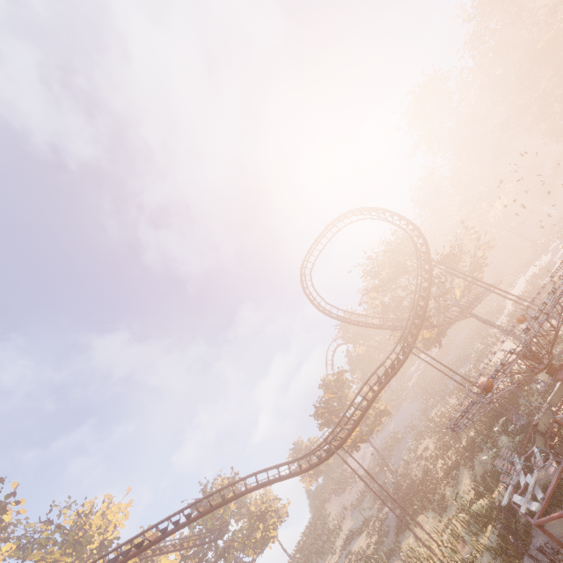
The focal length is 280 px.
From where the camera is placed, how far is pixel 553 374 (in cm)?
1232

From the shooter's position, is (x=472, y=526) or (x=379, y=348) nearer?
(x=472, y=526)

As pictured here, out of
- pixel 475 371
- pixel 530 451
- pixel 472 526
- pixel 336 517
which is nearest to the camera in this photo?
pixel 530 451

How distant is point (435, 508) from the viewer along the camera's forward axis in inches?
986

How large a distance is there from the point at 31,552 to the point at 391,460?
2019 inches

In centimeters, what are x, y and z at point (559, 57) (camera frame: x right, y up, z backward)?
(4312, 3467, -4359)

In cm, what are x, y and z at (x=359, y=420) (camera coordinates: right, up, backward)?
(614, -1099, -2219)

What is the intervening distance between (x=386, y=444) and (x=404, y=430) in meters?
5.99

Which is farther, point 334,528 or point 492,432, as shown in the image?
point 334,528

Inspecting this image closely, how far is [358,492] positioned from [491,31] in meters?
86.7

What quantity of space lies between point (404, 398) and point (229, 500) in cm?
5841

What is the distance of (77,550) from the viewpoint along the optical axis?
37.3 m

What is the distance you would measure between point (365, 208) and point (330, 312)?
12.0 metres

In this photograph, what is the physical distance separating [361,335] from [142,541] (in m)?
64.9

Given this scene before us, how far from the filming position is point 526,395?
69.3ft

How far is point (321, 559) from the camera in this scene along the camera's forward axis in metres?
42.7

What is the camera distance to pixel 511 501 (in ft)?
40.7

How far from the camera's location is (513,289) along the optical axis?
5316 centimetres

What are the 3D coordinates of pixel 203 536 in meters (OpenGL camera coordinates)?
(-11.17, -36.53, -40.38)

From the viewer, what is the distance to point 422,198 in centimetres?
6275

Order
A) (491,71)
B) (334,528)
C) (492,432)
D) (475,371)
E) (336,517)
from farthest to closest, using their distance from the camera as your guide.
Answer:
(491,71) > (336,517) > (334,528) > (475,371) > (492,432)

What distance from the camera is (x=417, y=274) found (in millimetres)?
25344

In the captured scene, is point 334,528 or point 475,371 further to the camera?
point 334,528
